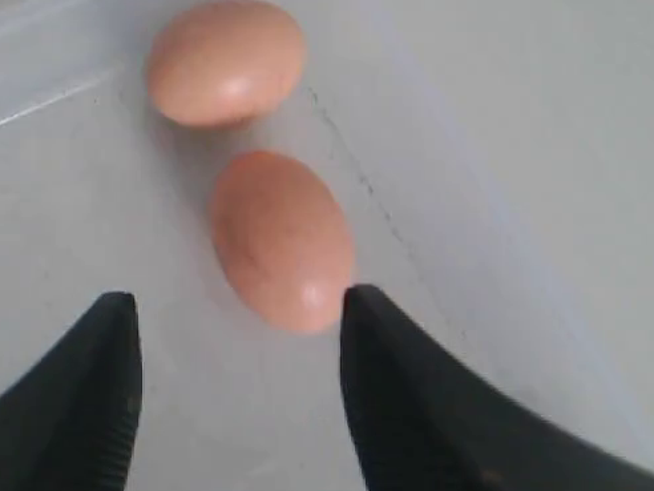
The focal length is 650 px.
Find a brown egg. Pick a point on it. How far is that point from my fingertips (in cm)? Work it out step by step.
Where the fingertips would meet: pixel (238, 339), depth: about 12.0 cm
Brown egg: pixel (281, 234), depth: about 20.0 cm
Forward = object depth - fingertip depth = 20.0 - 12.0 = 8.0 cm
Right of the fingertips: about 1.4 cm
Down from the fingertips: about -0.9 cm
Total distance = sqrt(forward^2 + right^2 + down^2) = sqrt(8.0^2 + 1.4^2 + (-0.9)^2) = 8.2 cm
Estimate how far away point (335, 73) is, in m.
0.269
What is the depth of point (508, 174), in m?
0.271
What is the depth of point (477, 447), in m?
0.069
